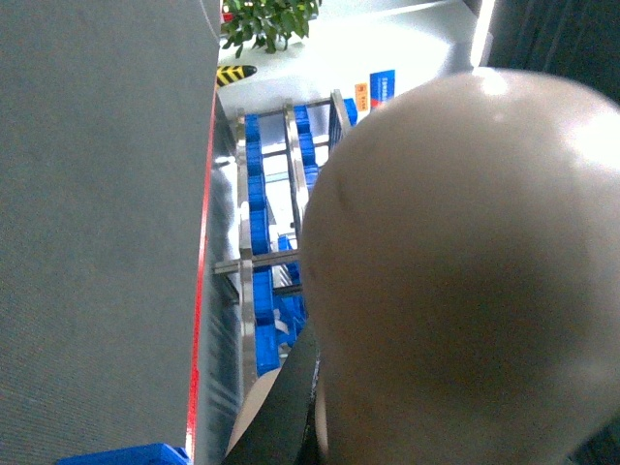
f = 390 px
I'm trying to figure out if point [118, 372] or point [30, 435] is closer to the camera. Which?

point [30, 435]

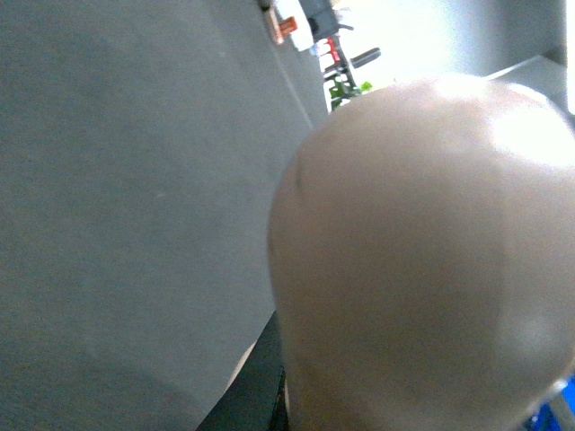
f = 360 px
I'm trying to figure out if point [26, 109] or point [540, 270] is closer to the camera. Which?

point [540, 270]

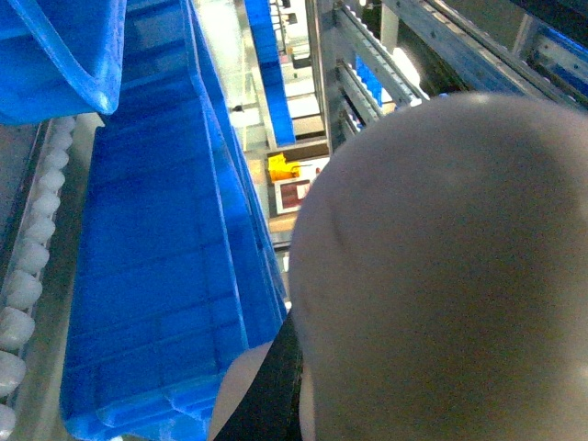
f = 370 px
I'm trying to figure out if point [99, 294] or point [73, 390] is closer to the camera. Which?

point [73, 390]

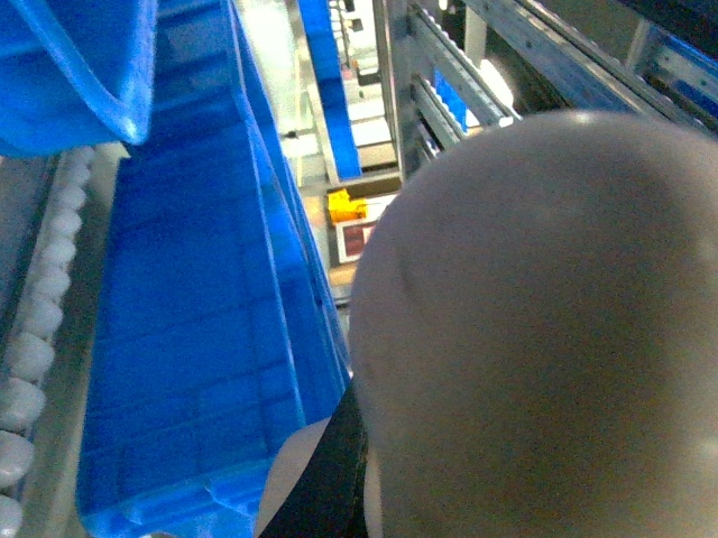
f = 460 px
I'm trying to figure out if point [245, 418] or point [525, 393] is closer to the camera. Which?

point [525, 393]

